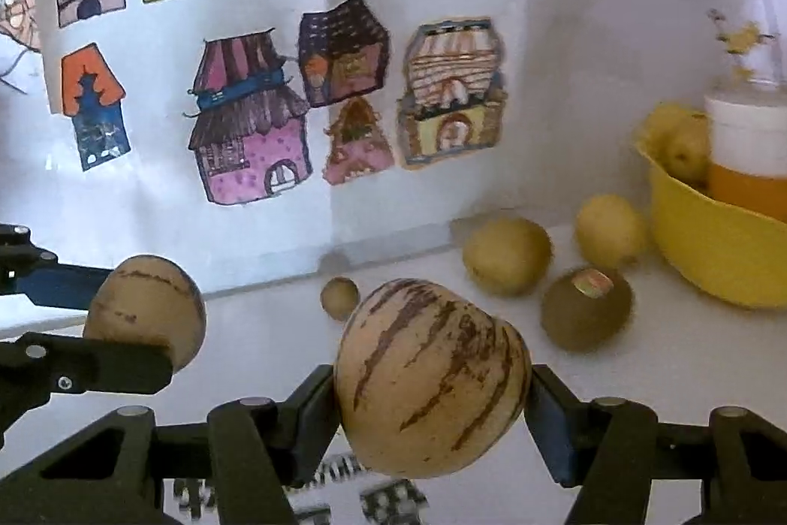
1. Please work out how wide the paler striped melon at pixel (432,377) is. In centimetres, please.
It's about 4 centimetres across.
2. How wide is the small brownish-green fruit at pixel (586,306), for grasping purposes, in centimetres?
I'd say 6 centimetres.
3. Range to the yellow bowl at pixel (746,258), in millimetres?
About 340 millimetres from the camera.
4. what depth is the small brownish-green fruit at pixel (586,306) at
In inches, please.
About 13 inches.
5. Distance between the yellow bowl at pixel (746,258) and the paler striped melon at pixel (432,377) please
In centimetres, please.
approx 31 centimetres
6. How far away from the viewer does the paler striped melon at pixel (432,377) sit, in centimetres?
Estimated at 12 centimetres.
